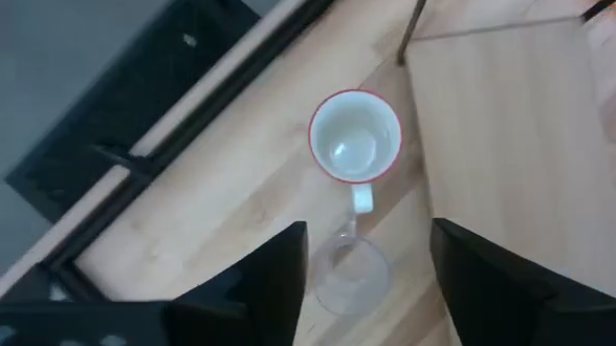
**Question:** How much approach distance remains between the fingertips and the white mug (cm)? Answer in JSON.
**Answer:** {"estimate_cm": 20.7}

**Question:** Give the straight-line distance between the handle and the tool tip. Measure in cm. Answer in JSON.
**Answer:** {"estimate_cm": 19.8}

